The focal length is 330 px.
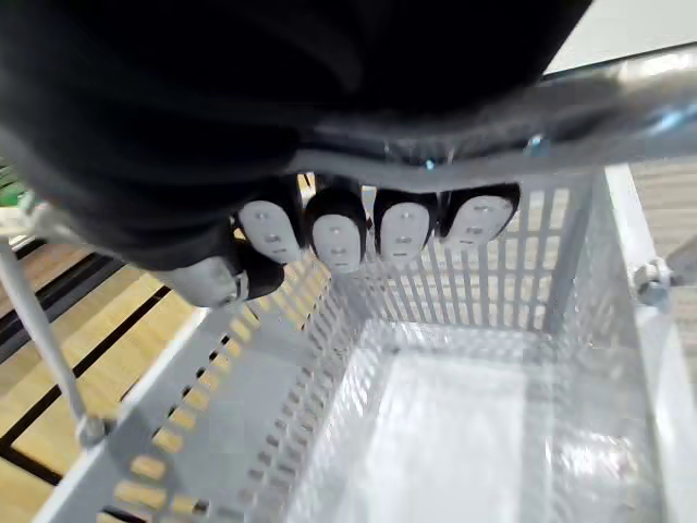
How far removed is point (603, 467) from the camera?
0.14 meters

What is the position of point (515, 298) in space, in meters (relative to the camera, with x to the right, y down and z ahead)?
(0.164, 0.022, 0.308)

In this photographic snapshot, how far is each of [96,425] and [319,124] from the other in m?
0.18

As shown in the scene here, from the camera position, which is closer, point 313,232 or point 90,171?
point 90,171

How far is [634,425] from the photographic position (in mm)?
108

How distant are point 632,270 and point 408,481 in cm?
25.3

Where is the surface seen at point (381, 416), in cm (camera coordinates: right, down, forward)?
(4.2, 14.4, 33.3)

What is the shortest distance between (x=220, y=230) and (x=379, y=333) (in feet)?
1.11

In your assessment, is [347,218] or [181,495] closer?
[347,218]

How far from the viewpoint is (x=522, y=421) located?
11.47 inches

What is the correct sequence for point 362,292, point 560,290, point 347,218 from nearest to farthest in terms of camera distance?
point 347,218, point 560,290, point 362,292

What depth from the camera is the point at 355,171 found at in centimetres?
6.7

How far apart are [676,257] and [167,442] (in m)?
0.25

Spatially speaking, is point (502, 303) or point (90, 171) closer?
point (90, 171)

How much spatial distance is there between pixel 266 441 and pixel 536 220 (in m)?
0.27

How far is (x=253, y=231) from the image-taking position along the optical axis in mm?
89

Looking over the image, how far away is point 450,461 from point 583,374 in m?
0.15

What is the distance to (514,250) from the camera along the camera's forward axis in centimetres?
27.1

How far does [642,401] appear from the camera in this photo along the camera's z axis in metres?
0.10

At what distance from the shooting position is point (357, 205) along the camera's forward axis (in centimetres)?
8.8

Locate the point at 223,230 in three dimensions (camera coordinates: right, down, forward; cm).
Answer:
(-2.8, -1.1, 8.0)

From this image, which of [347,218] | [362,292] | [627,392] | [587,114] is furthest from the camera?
[362,292]

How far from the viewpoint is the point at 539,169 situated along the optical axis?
0.06 metres
